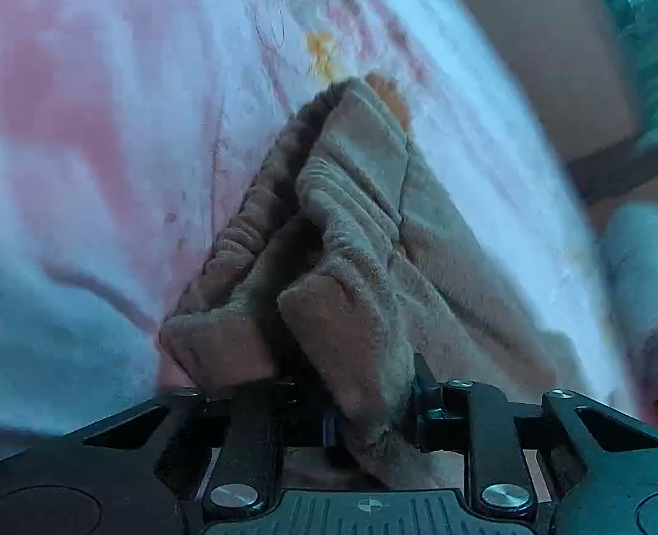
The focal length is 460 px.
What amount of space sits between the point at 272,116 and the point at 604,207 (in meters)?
2.003

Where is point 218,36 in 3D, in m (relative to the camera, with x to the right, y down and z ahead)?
(-0.046, -0.092, 0.166)

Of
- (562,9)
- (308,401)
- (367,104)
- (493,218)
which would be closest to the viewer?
(308,401)

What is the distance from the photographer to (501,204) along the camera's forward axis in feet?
1.425

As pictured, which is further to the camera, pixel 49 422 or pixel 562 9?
pixel 562 9

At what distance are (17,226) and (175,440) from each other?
57mm

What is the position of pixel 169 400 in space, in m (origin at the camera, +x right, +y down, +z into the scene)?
(-0.034, 0.028, 0.092)

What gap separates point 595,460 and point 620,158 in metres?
2.010

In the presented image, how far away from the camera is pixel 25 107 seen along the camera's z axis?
0.304 feet

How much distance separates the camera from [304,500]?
6.4cm

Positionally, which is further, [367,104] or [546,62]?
[546,62]

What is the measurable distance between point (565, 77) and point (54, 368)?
1.882 m

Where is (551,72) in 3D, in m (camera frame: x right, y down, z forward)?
(0.839, -0.747, 1.513)

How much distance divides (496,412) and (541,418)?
1.1 centimetres

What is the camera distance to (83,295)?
9.5 centimetres

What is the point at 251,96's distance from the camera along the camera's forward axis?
17.2 cm

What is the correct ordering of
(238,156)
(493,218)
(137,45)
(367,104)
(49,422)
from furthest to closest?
(493,218)
(367,104)
(238,156)
(137,45)
(49,422)

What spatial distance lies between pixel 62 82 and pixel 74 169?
0.027m

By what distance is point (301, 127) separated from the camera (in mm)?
185

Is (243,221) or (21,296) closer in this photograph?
(21,296)

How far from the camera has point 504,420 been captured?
0.279 feet

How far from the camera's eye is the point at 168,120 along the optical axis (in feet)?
0.429

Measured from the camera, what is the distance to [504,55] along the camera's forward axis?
59.29 inches
